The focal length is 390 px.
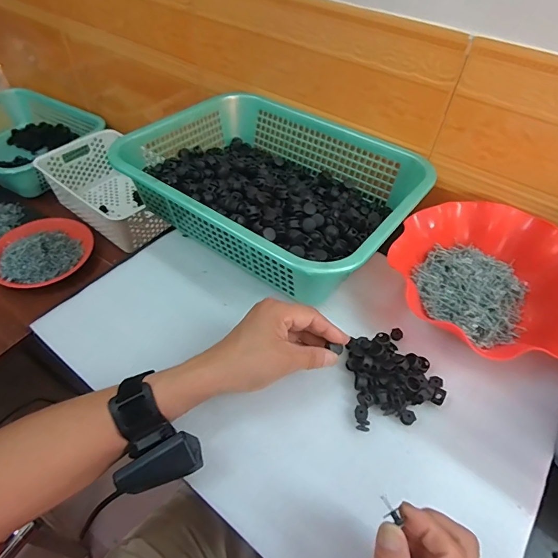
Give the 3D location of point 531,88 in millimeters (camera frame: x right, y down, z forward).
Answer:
(292, -221, 459)

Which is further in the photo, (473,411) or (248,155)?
(248,155)

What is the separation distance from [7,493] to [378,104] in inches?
23.67

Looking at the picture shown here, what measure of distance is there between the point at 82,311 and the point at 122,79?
1092 mm

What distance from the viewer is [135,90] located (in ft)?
4.28

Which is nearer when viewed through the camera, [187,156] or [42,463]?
[42,463]

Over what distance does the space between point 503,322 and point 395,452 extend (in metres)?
0.21

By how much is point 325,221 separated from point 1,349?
2.043 ft

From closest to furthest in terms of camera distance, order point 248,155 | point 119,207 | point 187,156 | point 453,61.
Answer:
point 453,61, point 187,156, point 248,155, point 119,207

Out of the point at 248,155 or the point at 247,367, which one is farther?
the point at 248,155

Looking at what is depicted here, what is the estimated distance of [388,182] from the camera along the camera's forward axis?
1.988 feet

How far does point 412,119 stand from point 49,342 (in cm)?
54.6

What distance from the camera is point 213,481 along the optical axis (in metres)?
0.36

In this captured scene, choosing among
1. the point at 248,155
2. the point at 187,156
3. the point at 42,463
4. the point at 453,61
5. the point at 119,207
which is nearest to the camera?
the point at 42,463

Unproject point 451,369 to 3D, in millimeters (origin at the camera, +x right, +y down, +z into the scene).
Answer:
(192, 100, 442)

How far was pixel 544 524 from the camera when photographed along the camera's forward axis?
353 mm

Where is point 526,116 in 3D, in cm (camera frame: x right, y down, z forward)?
(29.8, -19.5, 47.5)

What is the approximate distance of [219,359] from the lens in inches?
14.09

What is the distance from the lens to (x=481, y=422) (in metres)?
0.40

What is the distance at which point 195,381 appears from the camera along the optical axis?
34.7 centimetres

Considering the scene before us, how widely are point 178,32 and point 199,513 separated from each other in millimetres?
821

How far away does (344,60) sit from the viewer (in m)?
0.56

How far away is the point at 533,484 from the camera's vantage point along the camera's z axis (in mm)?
367
